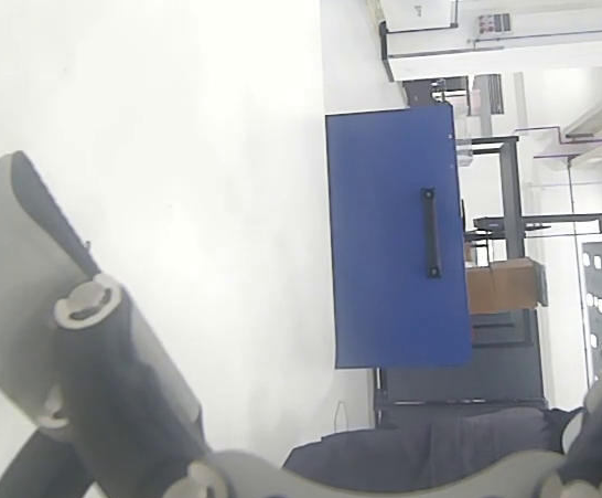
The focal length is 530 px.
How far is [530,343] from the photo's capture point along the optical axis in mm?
1994

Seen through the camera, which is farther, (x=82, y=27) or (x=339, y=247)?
(x=339, y=247)

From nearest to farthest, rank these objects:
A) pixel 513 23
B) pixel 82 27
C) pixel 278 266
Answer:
pixel 82 27, pixel 278 266, pixel 513 23

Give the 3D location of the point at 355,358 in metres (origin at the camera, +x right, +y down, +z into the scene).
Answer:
(0.084, 0.165, 0.838)

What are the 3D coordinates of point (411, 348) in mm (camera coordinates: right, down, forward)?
(168, 151, 821)

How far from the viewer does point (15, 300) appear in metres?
0.084

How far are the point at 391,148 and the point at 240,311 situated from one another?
490 millimetres

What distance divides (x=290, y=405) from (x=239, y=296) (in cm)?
17.2

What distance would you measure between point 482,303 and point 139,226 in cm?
83.5

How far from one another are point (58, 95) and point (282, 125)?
1.095ft

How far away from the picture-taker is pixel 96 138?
0.827 feet

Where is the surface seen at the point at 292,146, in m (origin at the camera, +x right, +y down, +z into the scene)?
(-0.010, -0.111, 0.577)

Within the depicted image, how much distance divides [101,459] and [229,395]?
0.333m

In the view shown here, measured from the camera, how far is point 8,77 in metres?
0.201

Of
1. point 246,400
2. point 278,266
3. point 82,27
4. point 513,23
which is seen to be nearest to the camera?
point 82,27

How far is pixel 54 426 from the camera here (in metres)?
0.086

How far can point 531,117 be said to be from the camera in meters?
7.653

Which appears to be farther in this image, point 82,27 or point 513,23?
point 513,23

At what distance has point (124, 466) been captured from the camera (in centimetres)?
7.4

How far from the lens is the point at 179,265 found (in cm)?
33.0

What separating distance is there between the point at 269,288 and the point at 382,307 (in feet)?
1.214

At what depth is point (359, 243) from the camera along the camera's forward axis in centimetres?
83.2

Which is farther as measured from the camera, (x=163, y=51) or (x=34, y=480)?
(x=163, y=51)
